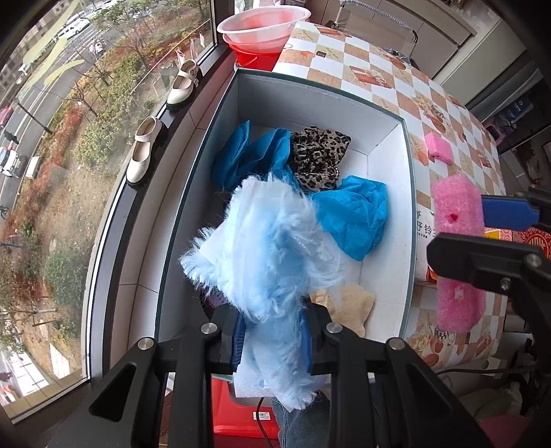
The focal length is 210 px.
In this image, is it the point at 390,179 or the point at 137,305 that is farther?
the point at 137,305

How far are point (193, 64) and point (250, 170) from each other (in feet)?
2.564

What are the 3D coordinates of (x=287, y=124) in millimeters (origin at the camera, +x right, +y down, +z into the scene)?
(23, -150, 259)

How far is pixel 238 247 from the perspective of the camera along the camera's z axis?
0.252ft

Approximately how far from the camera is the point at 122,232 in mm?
570

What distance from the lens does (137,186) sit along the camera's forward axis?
58.7 cm

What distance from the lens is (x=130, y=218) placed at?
592 mm

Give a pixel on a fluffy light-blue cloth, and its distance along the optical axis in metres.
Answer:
(269, 238), 0.075 metres

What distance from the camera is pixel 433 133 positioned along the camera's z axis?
287mm

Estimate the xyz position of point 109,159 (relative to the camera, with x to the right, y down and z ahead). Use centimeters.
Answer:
(-127.6, -60.5, 124.1)

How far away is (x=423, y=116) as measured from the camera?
32.3cm

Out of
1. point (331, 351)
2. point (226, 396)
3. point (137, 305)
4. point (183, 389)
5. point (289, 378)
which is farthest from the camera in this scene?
point (137, 305)

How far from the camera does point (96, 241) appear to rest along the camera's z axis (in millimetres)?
568

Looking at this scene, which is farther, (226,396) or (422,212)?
(226,396)

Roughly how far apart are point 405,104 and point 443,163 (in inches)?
5.94

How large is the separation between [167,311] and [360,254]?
19.6cm

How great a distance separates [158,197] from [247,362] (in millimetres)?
802

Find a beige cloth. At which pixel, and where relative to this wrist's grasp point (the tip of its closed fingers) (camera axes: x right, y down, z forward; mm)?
(351, 303), offset (82, 34, 64)

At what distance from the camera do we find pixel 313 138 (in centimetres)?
23.4

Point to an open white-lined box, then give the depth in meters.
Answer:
[320,88], 0.185 meters
